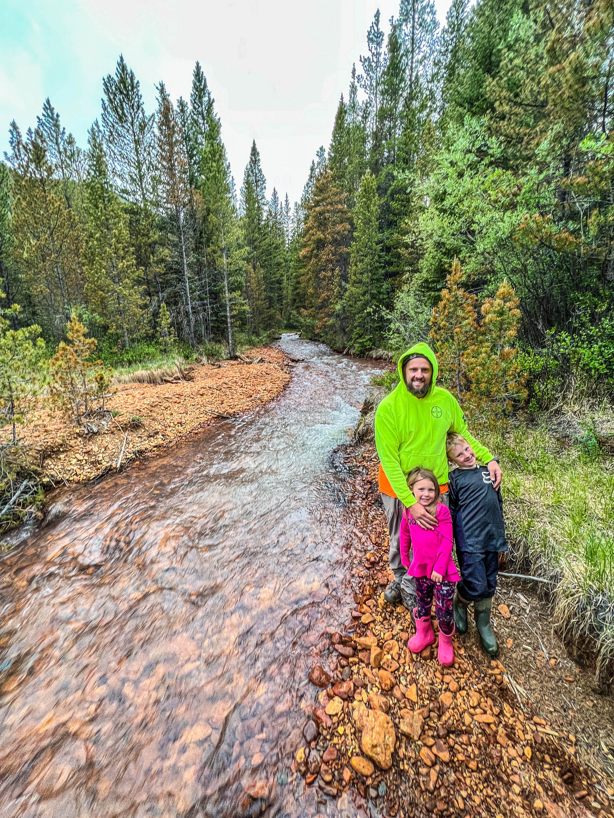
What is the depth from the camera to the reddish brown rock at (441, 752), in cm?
170.1
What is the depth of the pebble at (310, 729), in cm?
186.7
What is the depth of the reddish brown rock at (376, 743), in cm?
177.5
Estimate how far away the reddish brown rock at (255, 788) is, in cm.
167.0
